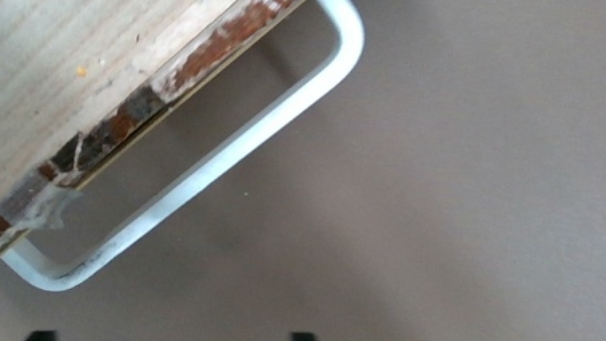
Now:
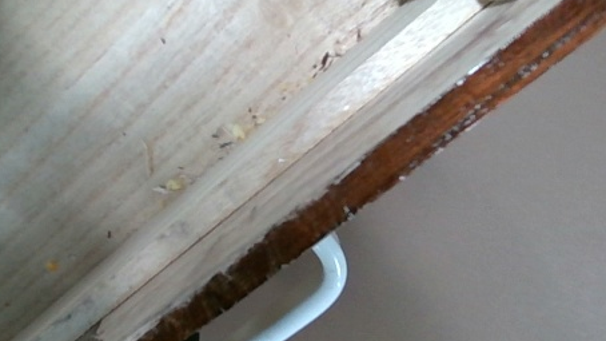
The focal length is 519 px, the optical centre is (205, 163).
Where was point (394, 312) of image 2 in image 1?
[381, 142]
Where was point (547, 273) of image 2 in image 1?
[525, 94]
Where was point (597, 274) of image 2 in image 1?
[571, 92]
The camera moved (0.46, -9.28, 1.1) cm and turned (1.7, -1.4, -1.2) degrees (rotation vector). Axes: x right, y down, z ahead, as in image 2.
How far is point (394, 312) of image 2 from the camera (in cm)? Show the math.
In image 1: (381, 142)
Lens distortion: small
Without the rotation = (381, 142) rotated by (-1.7, 1.4, 1.2) degrees = (395, 161)
Parallax in y = 161 - 312 = -151 px
Pixels from centre = 161 - 163 = -2 px
Depth = (focal length · move down - pixels from centre · move ahead) / parallax = (519 · (-9.28) - (-2) · 1.1) / (-151) = (-4816.32 - (-2.2)) / (-151) = -4814.12 / (-151) = 31.9 cm
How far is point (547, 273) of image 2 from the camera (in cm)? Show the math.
In image 1: (525, 94)
Lens distortion: small
Without the rotation = (525, 94) rotated by (-1.7, 1.4, 1.2) degrees = (543, 116)
Parallax in y = 116 - 273 = -157 px
Pixels from centre = 116 - 163 = -47 px
Depth = (focal length · move down - pixels from centre · move ahead) / parallax = (519 · (-9.28) - (-47) · 1.1) / (-157) = (-4816.32 - (-51.7)) / (-157) = -4764.62 / (-157) = 30.3 cm
